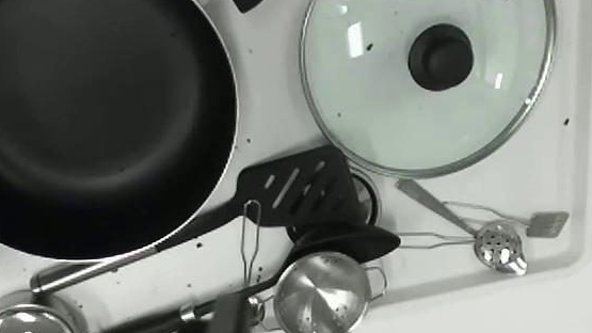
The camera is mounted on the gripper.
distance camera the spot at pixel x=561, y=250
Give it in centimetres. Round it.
Seen from the camera, the spot at pixel x=561, y=250 lies at a depth of 87 centimetres.
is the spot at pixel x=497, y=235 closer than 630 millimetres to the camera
no
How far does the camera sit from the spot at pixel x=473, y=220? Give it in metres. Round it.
Measured from the camera, the spot at pixel x=473, y=220 is 0.84 metres away.
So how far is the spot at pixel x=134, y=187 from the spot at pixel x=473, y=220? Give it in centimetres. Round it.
The spot at pixel x=134, y=187 and the spot at pixel x=473, y=220 are 36 centimetres apart.
